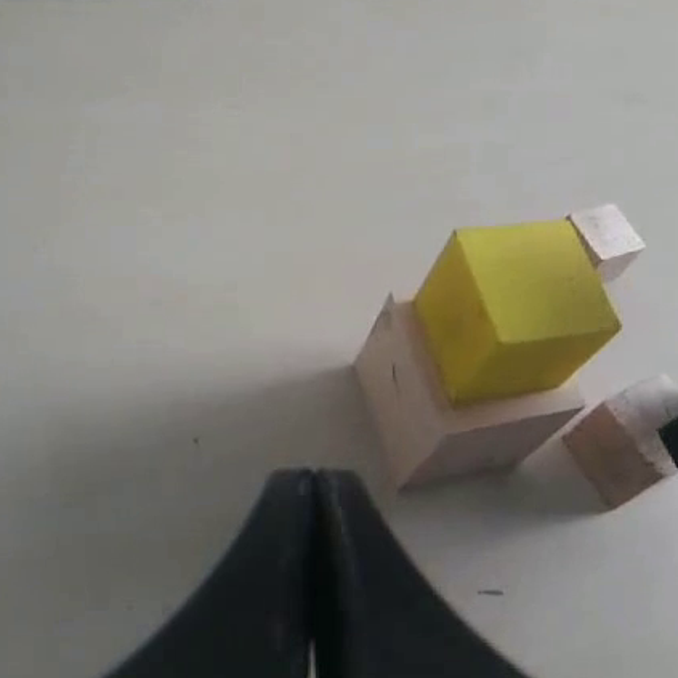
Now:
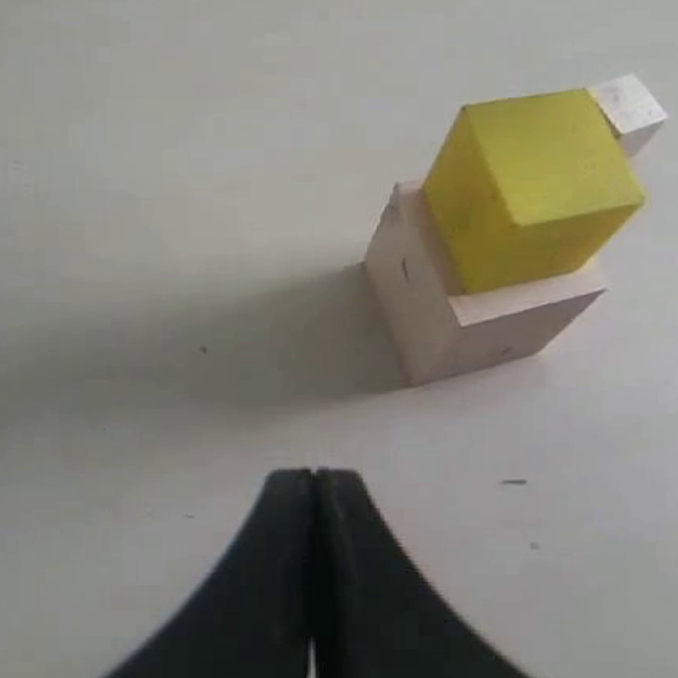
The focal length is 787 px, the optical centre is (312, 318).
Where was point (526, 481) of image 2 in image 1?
[504, 593]
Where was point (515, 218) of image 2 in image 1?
[499, 336]
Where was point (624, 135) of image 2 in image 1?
[603, 261]
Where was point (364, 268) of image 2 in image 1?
[354, 371]
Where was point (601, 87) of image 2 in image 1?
[584, 215]
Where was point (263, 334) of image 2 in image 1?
[254, 430]
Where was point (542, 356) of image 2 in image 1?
[521, 469]
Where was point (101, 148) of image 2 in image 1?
[112, 243]
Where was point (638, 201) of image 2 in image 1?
[615, 326]
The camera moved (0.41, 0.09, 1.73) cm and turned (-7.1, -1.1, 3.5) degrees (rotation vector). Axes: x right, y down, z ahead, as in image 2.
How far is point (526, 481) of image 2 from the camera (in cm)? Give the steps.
Match in image 1: (504, 593)
Lens distortion: small
With the camera's turn undone = (504, 593) rotated by (7.1, 1.1, -3.5) degrees = (526, 477)
Parallax in y = 477 - 481 = -4 px, too small to triangulate
Depth ≈ 40.2 cm
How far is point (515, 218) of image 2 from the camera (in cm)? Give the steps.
Match in image 1: (499, 336)
Lens distortion: small
With the camera's turn undone = (499, 336) rotated by (7.1, 1.1, -3.5) degrees = (514, 226)
Parallax in y = 226 - 218 = 8 px, too small to triangulate
Depth ≈ 30.2 cm
